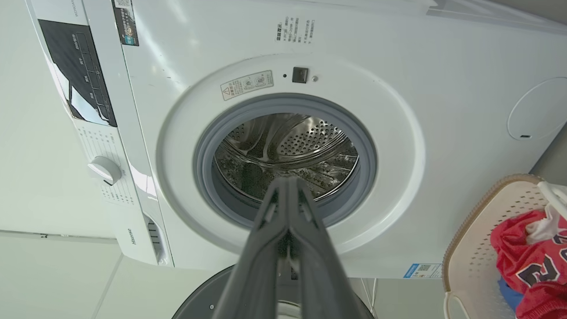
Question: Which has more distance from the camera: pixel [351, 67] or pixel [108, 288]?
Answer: pixel [108, 288]

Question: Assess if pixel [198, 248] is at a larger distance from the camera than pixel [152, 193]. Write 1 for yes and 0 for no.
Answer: 1

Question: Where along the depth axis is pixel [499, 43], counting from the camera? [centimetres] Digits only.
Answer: 38.7

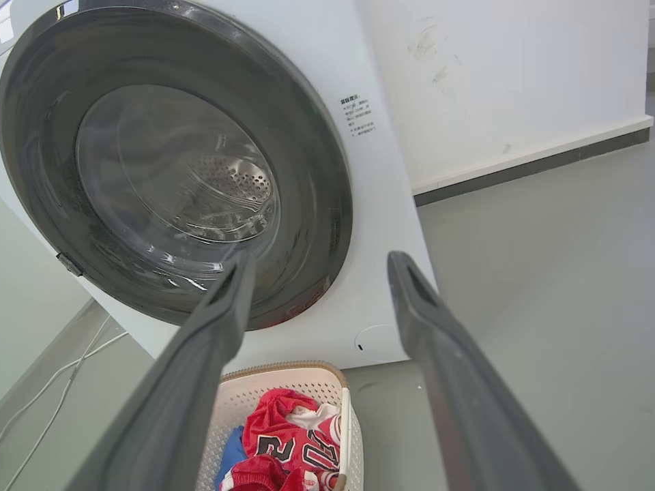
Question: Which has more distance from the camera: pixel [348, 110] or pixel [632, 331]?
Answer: pixel [632, 331]

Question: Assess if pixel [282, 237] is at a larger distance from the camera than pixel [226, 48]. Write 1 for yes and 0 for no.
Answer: 1

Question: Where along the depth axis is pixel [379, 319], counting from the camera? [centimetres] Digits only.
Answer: 59.1

